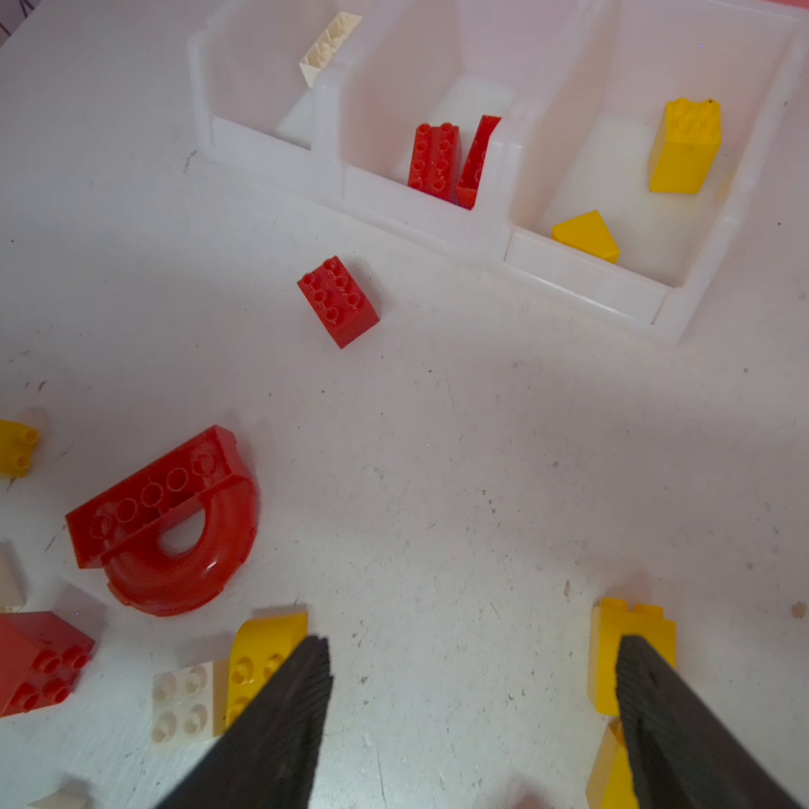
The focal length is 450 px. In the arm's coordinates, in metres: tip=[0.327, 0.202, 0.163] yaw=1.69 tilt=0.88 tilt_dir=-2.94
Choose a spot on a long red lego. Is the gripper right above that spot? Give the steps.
Long red lego: pixel (26, 658)
Spot straight below the gripper: (501, 636)
Gap right in the image ≈ -0.240 m
Gap up in the image ≈ -0.013 m
Image right, in the arm's axes = (cos(yaw), sin(yaw)) = (cos(1.69), sin(1.69)) = (-0.119, 0.993)
Image up, in the arm's axes = (-sin(yaw), cos(yaw)) = (-0.993, -0.119)
Move = gap right × image right + gap up × image up = -0.240 × (-0.119, 0.993) + (-0.013) × (-0.993, -0.119) = (0.041, -0.237) m
Target = tip + move = (0.327, 0.202) + (0.041, -0.237) = (0.368, -0.035) m
Length of the move = √(0.041² + (-0.237)²) = 0.241 m
Lined up (within 0.02 m)? 0.241 ≥ 0.02, so no
